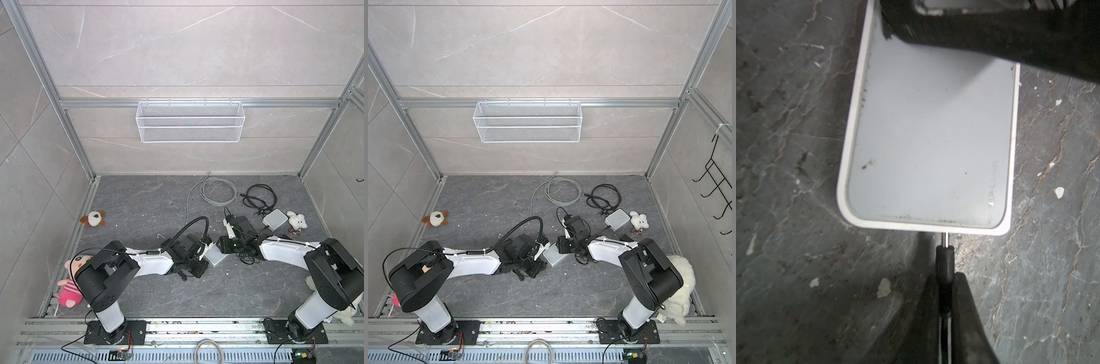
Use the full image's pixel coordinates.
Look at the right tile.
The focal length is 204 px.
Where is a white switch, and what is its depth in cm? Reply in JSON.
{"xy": [930, 141], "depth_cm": 8.6}
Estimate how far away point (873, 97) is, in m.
0.08
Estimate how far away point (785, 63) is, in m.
0.09
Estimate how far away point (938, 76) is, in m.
0.09
